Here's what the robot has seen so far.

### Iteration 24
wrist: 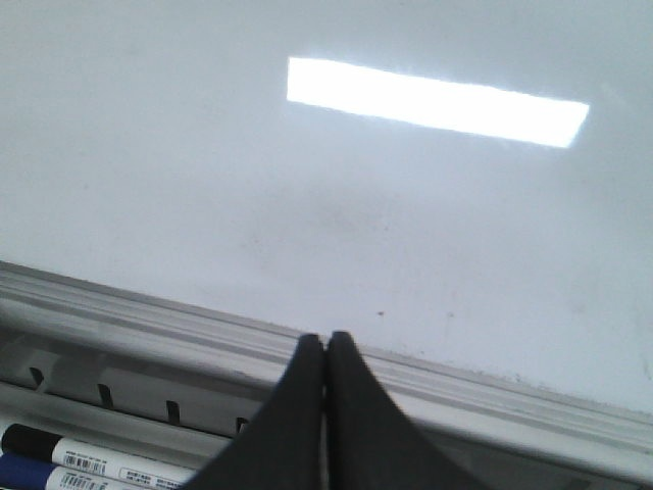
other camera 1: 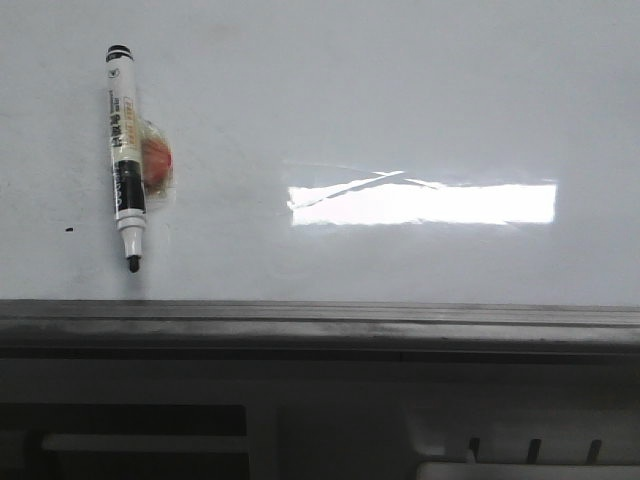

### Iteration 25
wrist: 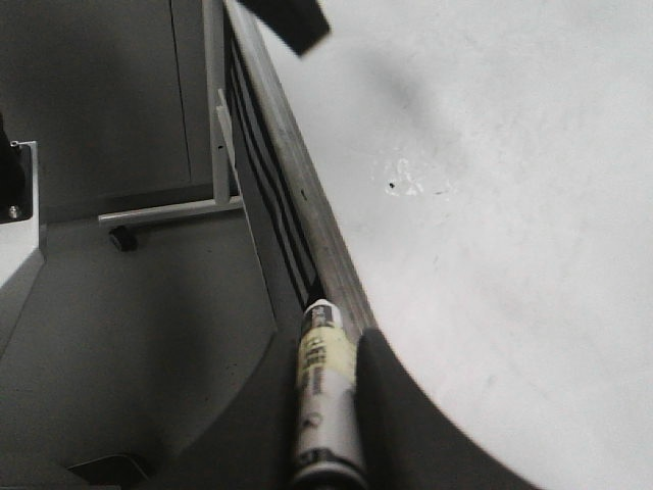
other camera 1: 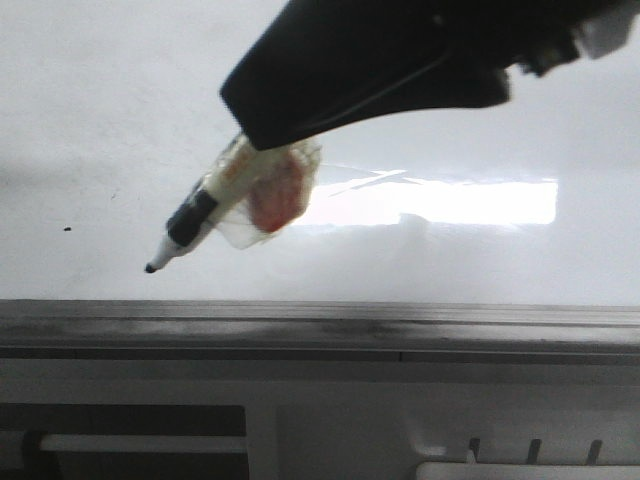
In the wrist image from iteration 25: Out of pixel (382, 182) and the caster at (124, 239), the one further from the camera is the caster at (124, 239).
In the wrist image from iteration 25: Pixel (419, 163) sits 27.3 cm from the camera.
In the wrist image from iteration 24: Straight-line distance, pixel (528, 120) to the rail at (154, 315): 14.8 cm.
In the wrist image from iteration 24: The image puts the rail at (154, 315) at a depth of 16.6 cm.
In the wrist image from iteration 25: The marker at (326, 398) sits 9.2 cm from the camera.
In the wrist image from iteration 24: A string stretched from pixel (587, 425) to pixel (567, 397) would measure 1.0 cm.
